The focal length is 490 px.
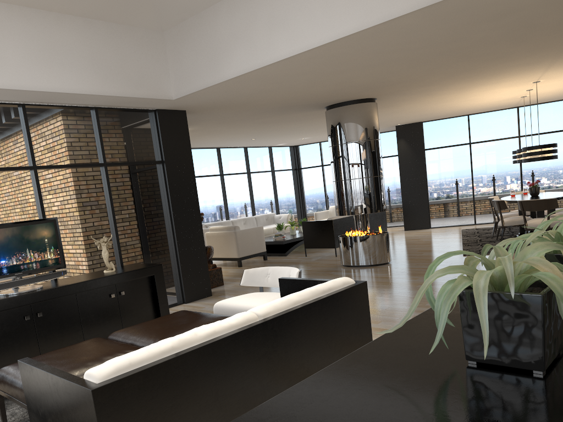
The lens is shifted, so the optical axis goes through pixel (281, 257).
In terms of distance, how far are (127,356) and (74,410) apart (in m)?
0.31

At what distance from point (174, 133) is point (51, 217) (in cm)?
206

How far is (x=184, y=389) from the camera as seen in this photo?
7.44ft

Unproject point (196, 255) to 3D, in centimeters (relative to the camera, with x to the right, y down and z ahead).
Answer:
(-125, -3, 710)

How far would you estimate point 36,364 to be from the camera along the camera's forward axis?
2.37m

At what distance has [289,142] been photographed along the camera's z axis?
13583mm

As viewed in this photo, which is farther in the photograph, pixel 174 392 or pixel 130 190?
pixel 130 190

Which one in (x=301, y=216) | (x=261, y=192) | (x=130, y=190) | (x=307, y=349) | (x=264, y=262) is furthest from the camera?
(x=301, y=216)

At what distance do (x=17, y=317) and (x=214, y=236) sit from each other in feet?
18.7

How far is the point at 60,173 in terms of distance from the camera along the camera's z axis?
5758 mm

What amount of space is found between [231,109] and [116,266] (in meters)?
2.90

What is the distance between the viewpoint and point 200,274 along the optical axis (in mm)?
7162

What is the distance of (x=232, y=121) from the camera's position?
8.48 meters

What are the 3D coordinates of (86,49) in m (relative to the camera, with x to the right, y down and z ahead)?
(-2.14, -2.28, 5.31)

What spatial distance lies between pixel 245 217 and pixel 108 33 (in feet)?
25.1

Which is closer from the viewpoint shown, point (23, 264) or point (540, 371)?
point (540, 371)

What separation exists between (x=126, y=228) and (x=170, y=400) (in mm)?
4572

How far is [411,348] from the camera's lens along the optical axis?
1.06m

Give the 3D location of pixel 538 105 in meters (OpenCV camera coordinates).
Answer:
(6.03, -3.58, 11.39)

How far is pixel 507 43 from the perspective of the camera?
17.5 ft

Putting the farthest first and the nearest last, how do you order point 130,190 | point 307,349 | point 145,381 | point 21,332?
point 130,190, point 21,332, point 307,349, point 145,381

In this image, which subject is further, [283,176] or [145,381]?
[283,176]

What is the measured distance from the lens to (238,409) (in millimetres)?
2518
